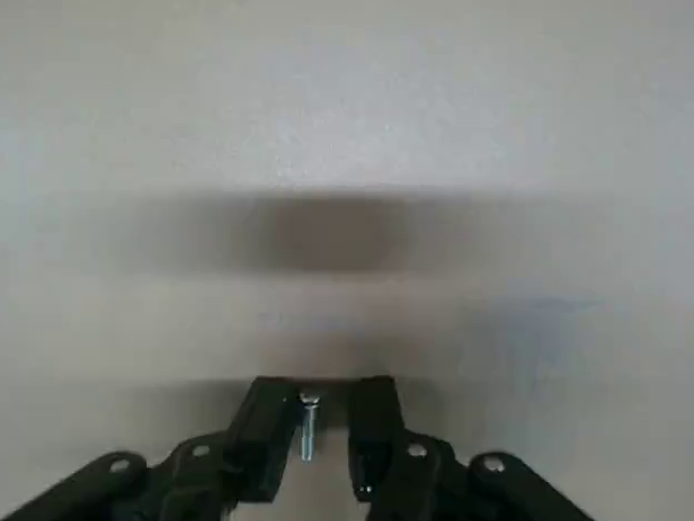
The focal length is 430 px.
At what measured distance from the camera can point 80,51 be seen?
0.468 ft

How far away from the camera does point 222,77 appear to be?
0.461 ft

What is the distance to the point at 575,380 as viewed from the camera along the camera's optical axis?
15.6 cm

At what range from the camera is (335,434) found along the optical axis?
0.16m

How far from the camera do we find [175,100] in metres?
0.14

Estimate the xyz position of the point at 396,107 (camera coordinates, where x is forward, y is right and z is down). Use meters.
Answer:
(0.141, 0.016, -0.050)

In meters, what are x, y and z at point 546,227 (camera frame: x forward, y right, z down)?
(0.147, 0.069, -0.011)

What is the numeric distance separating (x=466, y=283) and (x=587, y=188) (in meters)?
0.05

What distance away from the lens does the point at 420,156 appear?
143mm

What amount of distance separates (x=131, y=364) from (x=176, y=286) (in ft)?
0.12

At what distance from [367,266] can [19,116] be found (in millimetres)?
129

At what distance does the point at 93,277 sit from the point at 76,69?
0.07 metres

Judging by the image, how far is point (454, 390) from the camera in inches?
6.19

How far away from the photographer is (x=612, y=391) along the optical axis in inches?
6.17
